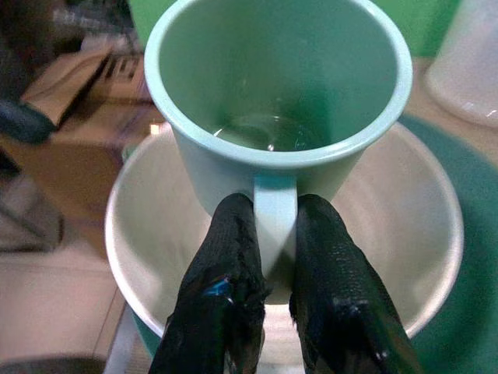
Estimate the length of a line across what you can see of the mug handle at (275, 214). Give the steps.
True size ~ 3.0 cm
Opposite edges: (275, 176), (275, 287)
Size in pixels = 287 - 176 = 111 px
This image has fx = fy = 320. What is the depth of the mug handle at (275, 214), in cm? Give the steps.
Depth = focal length * true size / size in pixels = 320 * 3.0 / 111 = 8.6 cm
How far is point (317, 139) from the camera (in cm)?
16.2
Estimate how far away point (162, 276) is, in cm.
15.1
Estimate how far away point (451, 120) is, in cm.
27.5
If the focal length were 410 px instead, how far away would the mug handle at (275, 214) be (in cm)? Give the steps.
Depth = focal length * true size / size in pixels = 410 * 3.0 / 111 = 11.1 cm
